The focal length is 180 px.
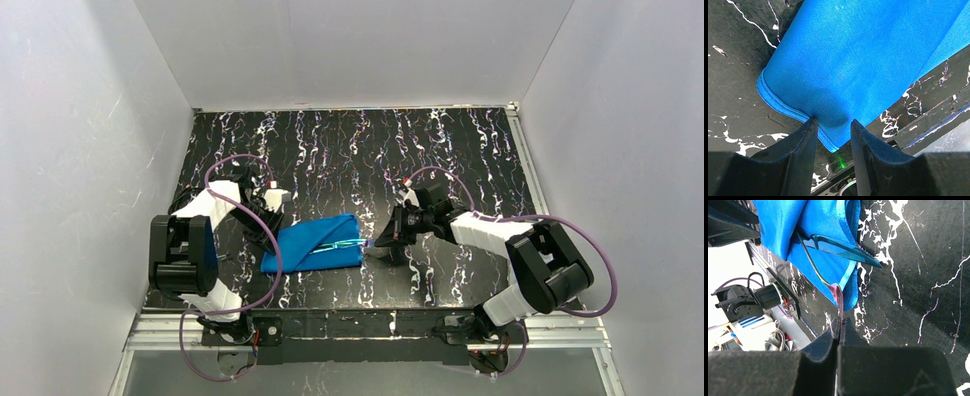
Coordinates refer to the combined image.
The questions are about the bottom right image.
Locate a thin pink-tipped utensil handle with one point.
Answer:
(838, 291)

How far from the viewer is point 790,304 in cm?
47.9

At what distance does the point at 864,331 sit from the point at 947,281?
0.440 ft

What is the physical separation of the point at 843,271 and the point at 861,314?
5.8 centimetres

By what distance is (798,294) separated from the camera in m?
0.401

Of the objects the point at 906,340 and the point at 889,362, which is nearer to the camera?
the point at 889,362

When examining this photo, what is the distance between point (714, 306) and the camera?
41.9 cm

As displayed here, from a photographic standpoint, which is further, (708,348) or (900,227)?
(708,348)

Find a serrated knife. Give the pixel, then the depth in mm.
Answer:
[841,248], 189 mm

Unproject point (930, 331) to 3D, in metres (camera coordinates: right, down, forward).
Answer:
(0.077, 0.029, 0.144)

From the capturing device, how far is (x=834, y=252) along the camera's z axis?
20.1cm

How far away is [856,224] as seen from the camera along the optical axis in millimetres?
165

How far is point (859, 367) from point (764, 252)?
0.540 meters

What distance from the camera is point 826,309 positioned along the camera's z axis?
307 mm

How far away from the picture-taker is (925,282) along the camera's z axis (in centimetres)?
13.0

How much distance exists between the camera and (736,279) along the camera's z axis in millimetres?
615

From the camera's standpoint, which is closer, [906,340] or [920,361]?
[920,361]

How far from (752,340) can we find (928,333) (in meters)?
0.753

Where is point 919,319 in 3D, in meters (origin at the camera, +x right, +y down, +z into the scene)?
(0.070, 0.019, 0.148)
